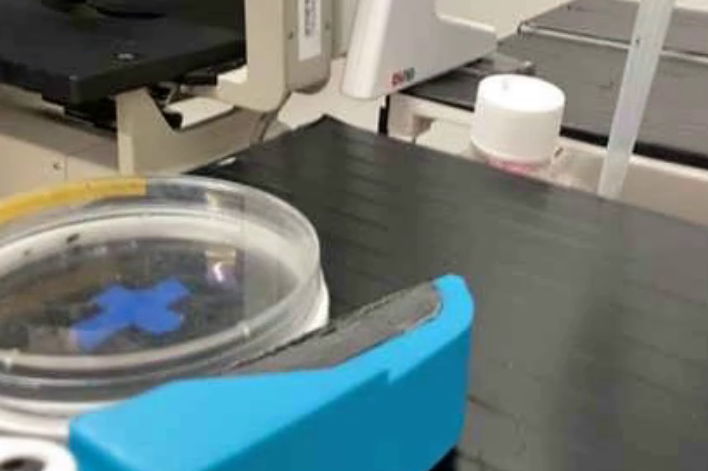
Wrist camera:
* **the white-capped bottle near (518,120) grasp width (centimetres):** 3.9
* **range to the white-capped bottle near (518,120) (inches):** 13.3
